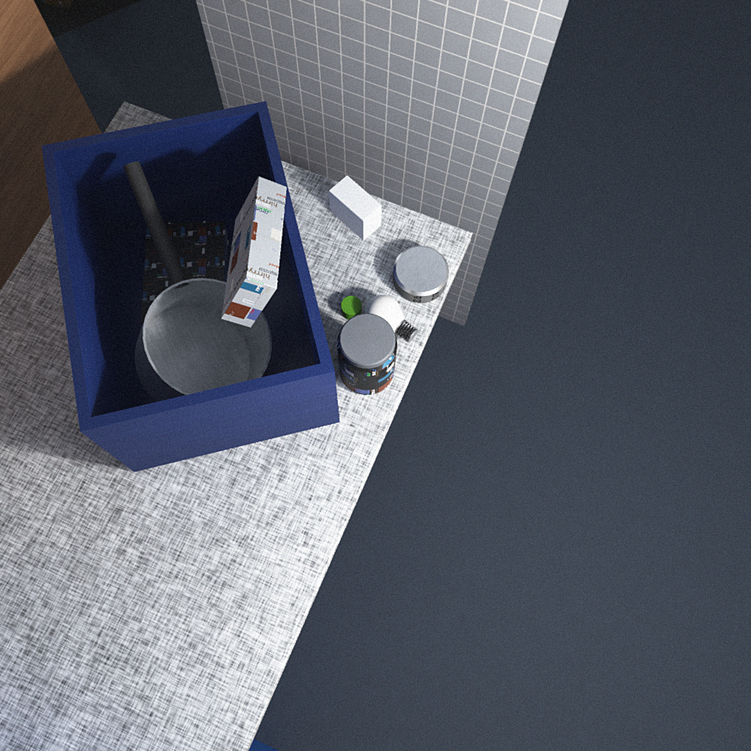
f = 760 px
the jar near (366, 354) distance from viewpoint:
1.014 meters
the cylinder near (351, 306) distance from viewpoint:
1.149 meters
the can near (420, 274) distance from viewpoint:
1.154 meters
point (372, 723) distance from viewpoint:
1.847 meters
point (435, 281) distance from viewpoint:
1.151 meters
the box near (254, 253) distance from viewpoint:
0.907 meters
